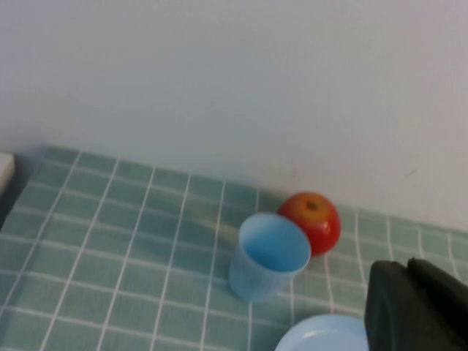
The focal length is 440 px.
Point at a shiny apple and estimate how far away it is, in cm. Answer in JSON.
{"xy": [312, 220], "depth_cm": 50.2}
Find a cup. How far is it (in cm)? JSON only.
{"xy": [267, 257], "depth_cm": 50.9}
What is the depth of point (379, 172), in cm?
59.0
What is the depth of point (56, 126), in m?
0.561
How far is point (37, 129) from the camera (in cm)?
56.7
